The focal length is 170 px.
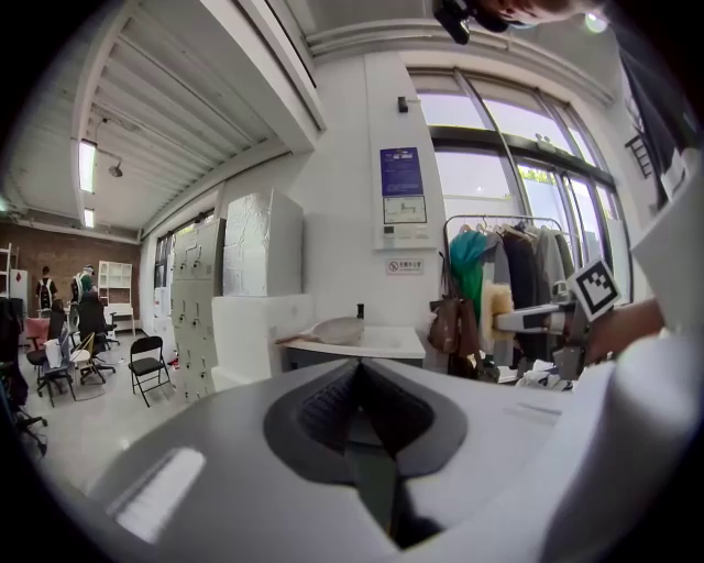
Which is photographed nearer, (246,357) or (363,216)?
(246,357)

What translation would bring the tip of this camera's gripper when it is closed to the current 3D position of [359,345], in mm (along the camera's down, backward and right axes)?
(292, -730, 18)

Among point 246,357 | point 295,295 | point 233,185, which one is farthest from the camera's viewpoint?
point 233,185

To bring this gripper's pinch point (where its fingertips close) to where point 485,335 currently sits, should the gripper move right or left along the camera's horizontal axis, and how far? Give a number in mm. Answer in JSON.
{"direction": "right", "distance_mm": 191}

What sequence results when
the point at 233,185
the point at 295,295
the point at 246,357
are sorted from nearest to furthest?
the point at 246,357
the point at 295,295
the point at 233,185

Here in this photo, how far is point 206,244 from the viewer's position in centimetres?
101.6

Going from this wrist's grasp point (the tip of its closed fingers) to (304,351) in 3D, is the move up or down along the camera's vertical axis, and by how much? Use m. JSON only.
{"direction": "down", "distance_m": 0.316}

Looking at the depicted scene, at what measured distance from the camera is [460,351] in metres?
0.697

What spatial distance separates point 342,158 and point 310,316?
134.2 cm

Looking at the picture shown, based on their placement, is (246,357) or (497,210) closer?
(246,357)

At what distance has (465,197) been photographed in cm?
130.6

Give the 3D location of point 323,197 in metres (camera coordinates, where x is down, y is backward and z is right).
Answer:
(-0.686, -1.274, -0.250)

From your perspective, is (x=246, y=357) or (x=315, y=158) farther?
(x=315, y=158)

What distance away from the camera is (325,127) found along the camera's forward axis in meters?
1.289

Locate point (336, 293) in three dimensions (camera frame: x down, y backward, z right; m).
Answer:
(0.094, -1.219, -0.135)

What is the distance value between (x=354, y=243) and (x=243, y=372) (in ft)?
3.662

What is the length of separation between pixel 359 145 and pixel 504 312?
5.265 ft

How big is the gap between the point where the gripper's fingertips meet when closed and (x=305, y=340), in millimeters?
840

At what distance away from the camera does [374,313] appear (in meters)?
1.152

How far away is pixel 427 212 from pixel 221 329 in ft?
5.074

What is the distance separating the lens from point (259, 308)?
2.511 ft

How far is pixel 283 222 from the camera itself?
1.004 meters

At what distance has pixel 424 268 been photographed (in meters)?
1.089

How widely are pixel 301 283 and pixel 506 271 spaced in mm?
1359

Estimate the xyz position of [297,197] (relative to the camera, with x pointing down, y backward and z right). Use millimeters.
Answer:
(-732, -1331, -498)

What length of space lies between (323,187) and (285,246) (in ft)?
2.111

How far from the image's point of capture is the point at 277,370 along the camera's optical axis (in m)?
0.782
